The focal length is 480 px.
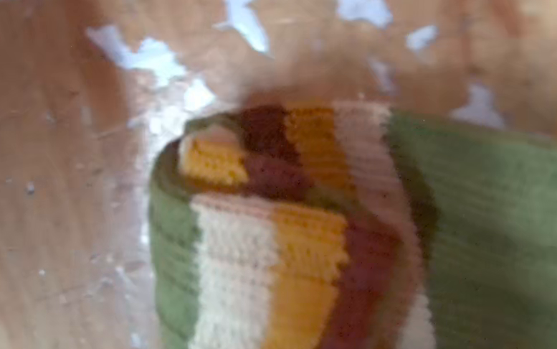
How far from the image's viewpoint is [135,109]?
10.1 centimetres

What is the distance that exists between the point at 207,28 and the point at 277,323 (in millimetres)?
55

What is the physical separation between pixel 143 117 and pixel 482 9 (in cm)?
6.9

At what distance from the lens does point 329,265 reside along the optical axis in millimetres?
65

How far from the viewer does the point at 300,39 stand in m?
0.091

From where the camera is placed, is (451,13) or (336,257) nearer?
(336,257)

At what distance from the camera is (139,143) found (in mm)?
103

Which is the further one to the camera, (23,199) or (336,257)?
(23,199)

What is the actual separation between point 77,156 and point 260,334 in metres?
0.063

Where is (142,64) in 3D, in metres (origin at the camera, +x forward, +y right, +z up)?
(0.098, -0.029, 0.022)

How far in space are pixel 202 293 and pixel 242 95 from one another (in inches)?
1.64

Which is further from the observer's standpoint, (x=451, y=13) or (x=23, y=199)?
(x=23, y=199)

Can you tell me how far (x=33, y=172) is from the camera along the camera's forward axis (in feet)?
0.361

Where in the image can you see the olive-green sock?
(555, 276)

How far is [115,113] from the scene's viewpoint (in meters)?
0.102

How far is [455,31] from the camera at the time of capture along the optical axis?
0.085 meters

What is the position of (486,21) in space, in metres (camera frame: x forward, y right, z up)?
(0.084, 0.036, 0.025)

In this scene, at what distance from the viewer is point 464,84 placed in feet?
0.286
